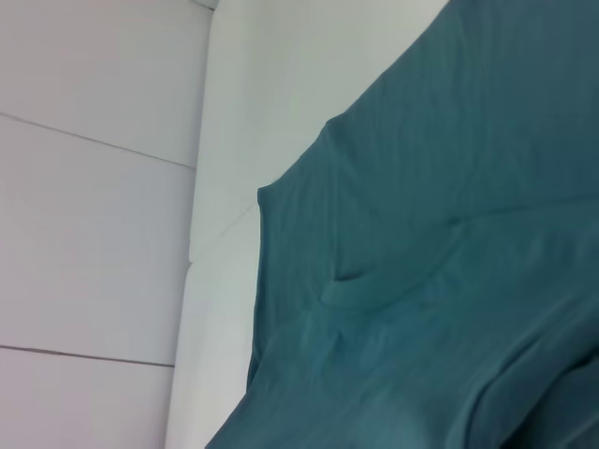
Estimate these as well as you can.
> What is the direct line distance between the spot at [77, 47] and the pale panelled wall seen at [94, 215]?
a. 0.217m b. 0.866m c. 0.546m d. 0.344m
d
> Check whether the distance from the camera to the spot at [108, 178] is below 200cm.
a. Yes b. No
a
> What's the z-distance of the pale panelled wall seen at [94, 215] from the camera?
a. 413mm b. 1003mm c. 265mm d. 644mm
b
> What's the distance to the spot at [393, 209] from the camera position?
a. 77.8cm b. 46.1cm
b
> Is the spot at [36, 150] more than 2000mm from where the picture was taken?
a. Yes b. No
b
